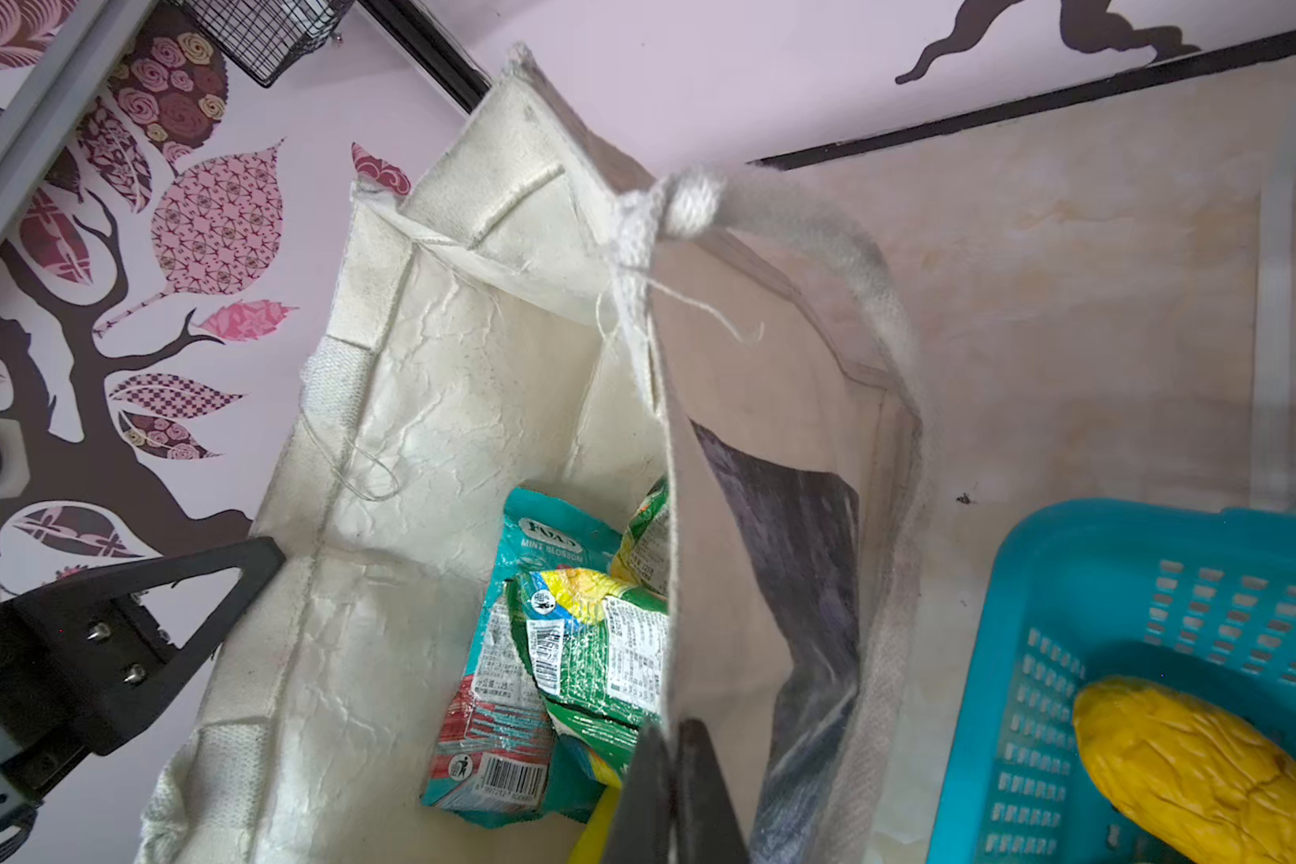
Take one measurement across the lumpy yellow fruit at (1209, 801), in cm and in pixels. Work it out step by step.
Real size ≈ 5.2 cm
Edge pixels: (1177, 851), (1257, 731)
Apparent size = √((1257 - 1177)² + (851 - 731)²) = 144 px
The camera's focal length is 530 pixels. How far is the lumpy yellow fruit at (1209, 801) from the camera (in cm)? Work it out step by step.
Depth = focal length · real size / apparent size = 530 · 5.2 / 144 = 19.1 cm
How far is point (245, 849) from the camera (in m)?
0.22
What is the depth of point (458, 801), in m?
0.28
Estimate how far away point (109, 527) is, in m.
0.48
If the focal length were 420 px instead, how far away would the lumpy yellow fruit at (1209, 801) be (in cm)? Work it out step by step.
Depth = focal length · real size / apparent size = 420 · 5.2 / 144 = 15.2 cm
